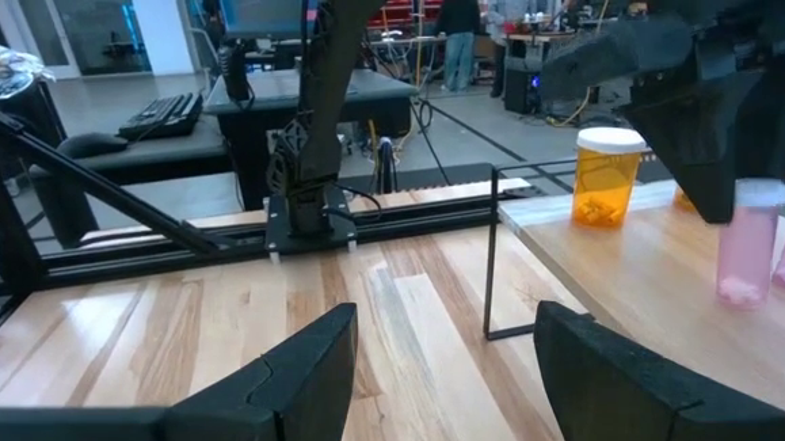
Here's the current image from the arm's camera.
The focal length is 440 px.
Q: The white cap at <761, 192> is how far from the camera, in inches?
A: 8.3 inches
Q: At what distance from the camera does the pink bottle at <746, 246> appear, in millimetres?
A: 225 millimetres
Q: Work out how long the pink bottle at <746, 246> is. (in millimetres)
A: 70 millimetres
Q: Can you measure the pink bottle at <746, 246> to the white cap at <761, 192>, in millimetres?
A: 31 millimetres
